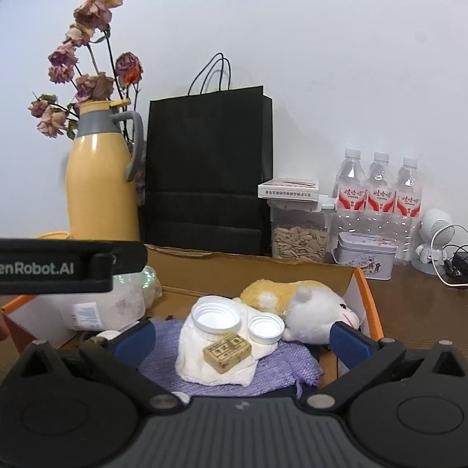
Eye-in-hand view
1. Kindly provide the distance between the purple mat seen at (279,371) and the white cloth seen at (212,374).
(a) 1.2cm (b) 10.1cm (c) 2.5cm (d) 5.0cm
d
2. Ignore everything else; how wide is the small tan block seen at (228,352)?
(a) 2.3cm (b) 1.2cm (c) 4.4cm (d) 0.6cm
a
